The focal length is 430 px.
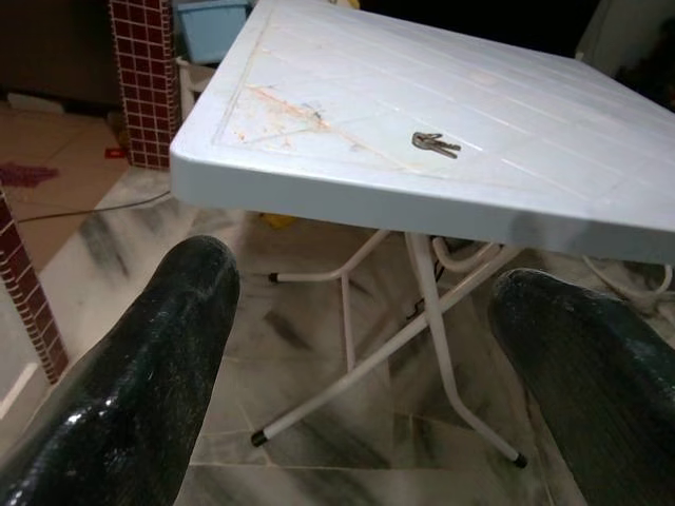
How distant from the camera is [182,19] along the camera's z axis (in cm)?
125.1

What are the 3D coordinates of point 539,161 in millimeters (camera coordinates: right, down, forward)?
(215, -98, 461)

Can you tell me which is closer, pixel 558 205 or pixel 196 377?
pixel 196 377

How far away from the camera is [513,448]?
916 mm

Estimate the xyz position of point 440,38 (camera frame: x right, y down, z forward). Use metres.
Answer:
(0.206, -0.439, 0.877)

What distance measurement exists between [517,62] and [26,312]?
1045mm

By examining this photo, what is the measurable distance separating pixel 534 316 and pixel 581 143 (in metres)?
0.55

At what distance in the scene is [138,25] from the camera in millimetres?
1230

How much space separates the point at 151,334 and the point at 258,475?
0.89 m

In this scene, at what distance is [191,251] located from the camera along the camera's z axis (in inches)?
3.63

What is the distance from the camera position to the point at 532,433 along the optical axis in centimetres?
100.4

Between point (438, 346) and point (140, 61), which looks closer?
point (438, 346)

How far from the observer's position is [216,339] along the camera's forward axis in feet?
0.28

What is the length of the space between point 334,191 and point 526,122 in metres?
0.34

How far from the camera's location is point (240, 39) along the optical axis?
1.921ft

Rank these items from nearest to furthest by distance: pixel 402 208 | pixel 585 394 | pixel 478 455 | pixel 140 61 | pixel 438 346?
pixel 585 394, pixel 402 208, pixel 438 346, pixel 478 455, pixel 140 61

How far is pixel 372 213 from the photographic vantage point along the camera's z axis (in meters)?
0.36

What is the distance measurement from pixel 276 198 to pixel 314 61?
0.31 meters

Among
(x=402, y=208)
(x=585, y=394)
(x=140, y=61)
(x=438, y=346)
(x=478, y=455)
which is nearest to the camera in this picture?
(x=585, y=394)

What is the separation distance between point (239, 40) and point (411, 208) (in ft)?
1.27

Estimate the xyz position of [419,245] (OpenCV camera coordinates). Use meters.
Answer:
(0.118, -0.010, 0.640)

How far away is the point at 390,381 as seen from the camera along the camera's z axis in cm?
103.6

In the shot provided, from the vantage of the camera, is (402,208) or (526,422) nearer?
(402,208)
